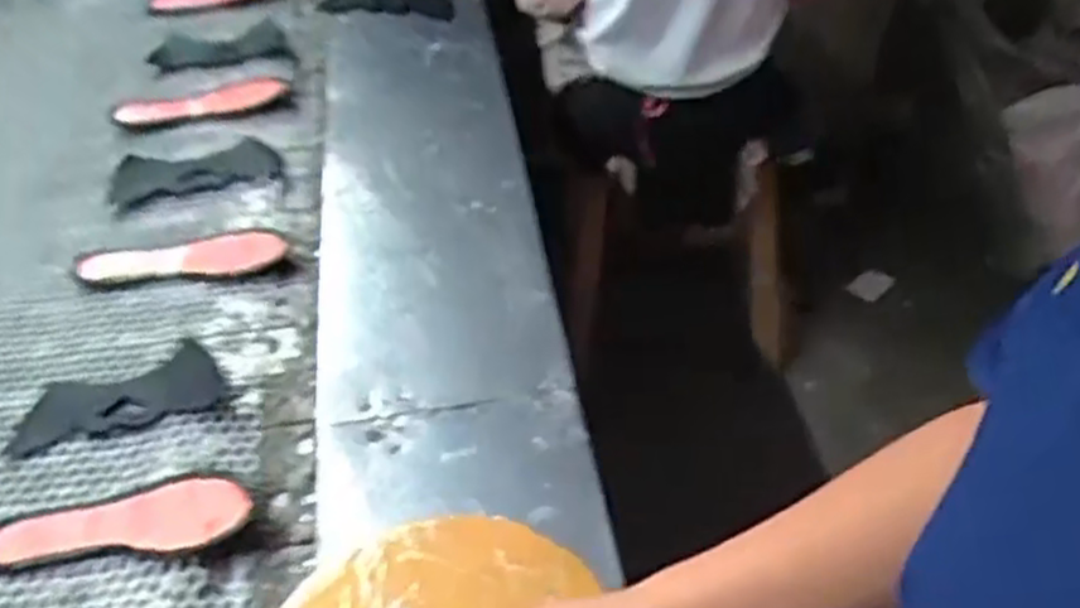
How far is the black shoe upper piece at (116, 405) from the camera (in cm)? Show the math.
Opposite edges: (4, 451), (230, 388)
Physical size ≈ 22.8 cm
Size in the image = sqrt((230 - 4)^2 + (451 - 388)^2) = 235 px
Focal length ≈ 930 px
Depth = focal length * physical size / size in the image = 930 * 22.8 / 235 = 90.2 cm
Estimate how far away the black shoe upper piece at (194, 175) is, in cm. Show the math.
Opposite edges: (107, 196), (280, 156)
Physical size ≈ 22.7 cm
Size in the image = sqrt((280 - 107)^2 + (196 - 156)^2) = 178 px
Depth = focal length * physical size / size in the image = 930 * 22.7 / 178 = 118.6 cm
